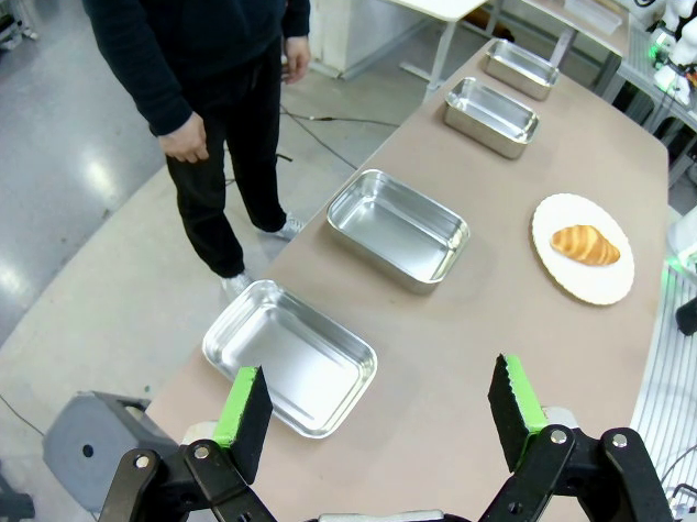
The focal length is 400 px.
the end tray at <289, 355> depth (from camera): 49 cm.
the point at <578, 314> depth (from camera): 56 cm.
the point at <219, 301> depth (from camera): 148 cm.
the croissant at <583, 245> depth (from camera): 58 cm.
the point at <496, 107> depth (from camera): 76 cm.
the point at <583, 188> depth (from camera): 70 cm.
